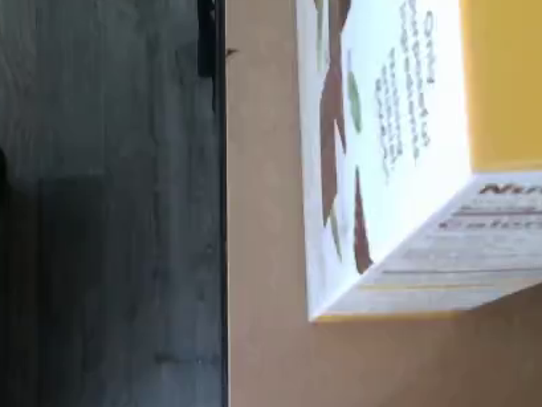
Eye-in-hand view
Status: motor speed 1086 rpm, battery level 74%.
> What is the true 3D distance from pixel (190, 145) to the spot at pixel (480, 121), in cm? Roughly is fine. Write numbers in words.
Ninety-seven centimetres.
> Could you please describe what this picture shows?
A white and yellow printed box sits on a brown surface, with a dark grey wood-look floor visible to the left.
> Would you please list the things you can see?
I can see a printed box, a brown surface, a dark wood-look floor and a black object near the top edge.
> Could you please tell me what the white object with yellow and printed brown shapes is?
It is a cardboard product box with printed text and a nutrition label.
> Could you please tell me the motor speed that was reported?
1086 rpm
